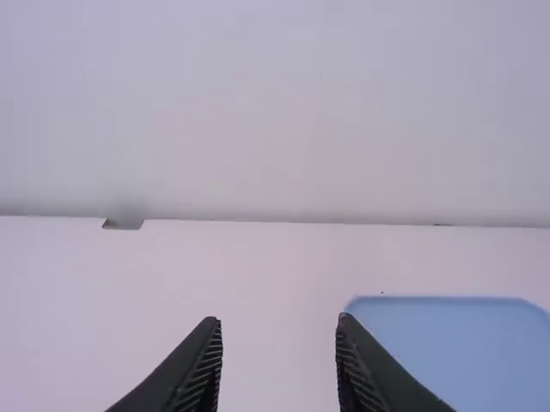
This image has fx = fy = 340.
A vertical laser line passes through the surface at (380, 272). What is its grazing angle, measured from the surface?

90 deg.

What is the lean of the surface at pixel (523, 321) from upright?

86 deg.

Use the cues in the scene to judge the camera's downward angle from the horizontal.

33 deg.

